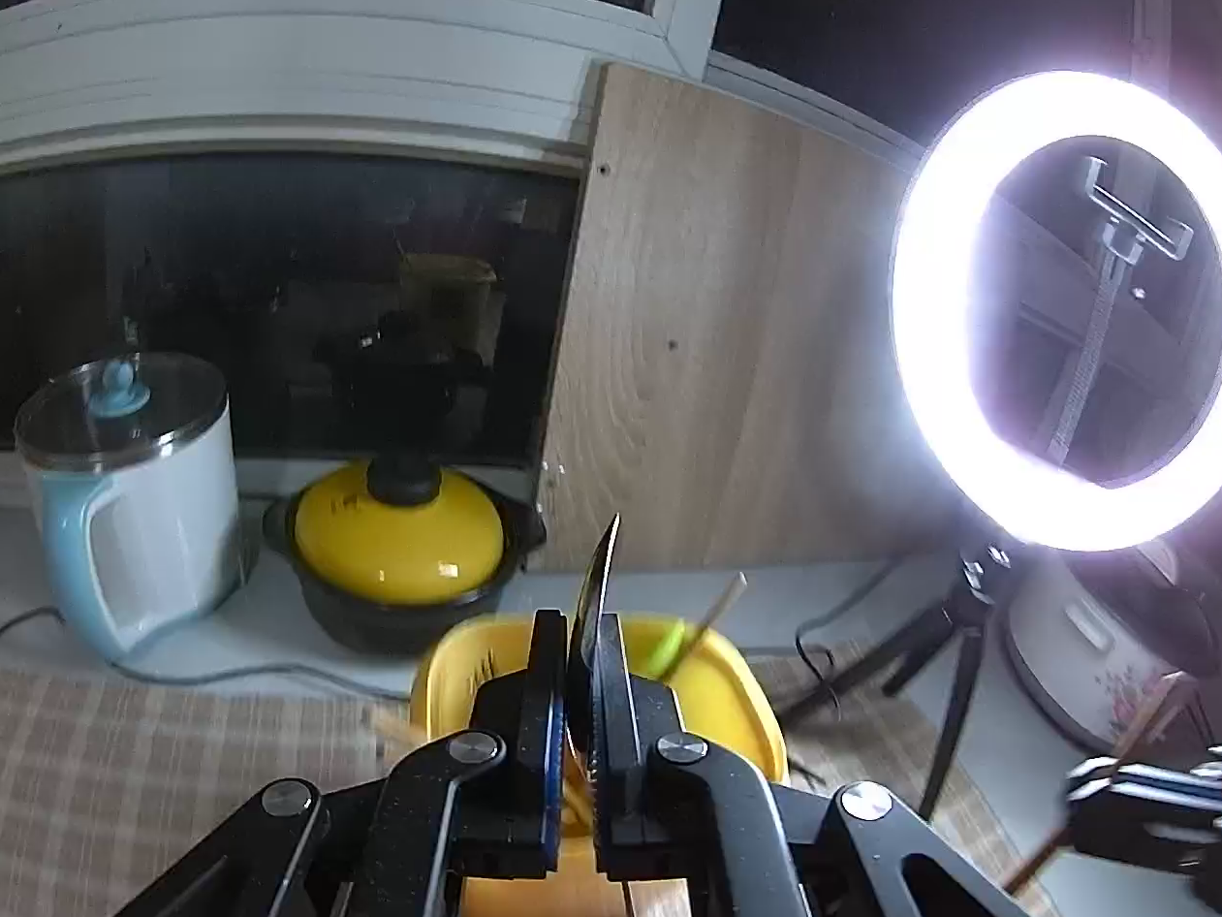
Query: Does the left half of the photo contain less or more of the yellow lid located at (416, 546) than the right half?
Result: more
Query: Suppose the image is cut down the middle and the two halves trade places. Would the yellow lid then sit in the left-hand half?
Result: no
